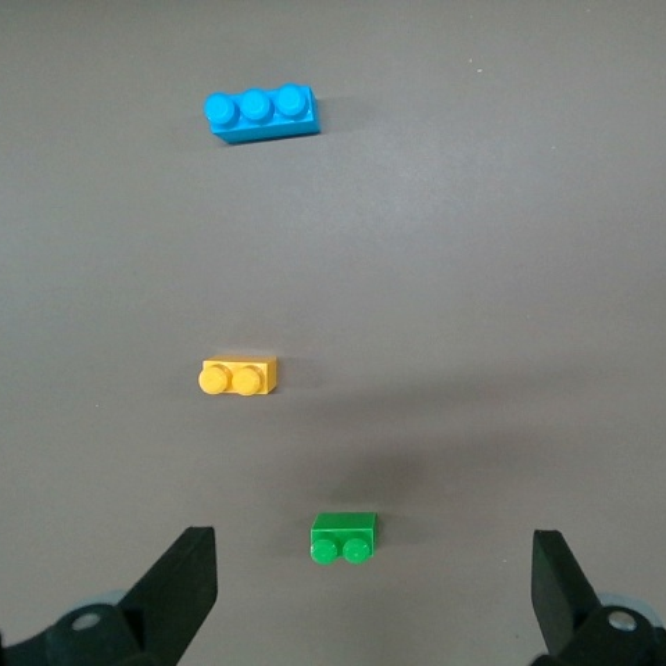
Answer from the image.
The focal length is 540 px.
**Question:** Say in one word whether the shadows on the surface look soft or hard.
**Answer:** Soft

**Question:** How far should the end effector advance along its axis to be level with the green two-stud brick at <343, 539>?
**Answer:** 35.6 centimetres

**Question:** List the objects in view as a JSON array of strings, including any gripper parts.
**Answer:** ["blue toy brick", "yellow toy brick", "green toy brick", "left black gripper finger", "right black gripper finger"]

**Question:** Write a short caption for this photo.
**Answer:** Toy bricks before a robot gripper

